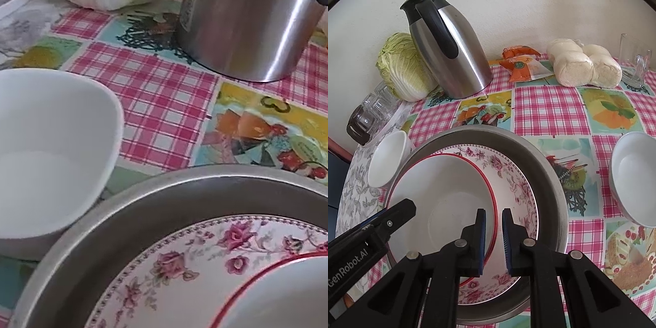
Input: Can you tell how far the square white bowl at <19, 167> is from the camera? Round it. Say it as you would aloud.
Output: twenty-four centimetres
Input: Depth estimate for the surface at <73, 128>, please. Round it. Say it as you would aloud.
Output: twenty-four centimetres
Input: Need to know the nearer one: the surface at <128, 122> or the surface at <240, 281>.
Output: the surface at <240, 281>
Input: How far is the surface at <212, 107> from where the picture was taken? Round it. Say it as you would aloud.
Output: thirty centimetres
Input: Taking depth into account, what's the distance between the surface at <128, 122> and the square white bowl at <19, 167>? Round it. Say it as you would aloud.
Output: nine centimetres
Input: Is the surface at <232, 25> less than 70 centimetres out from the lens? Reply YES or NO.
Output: YES
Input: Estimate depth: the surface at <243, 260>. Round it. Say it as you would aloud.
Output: eighteen centimetres
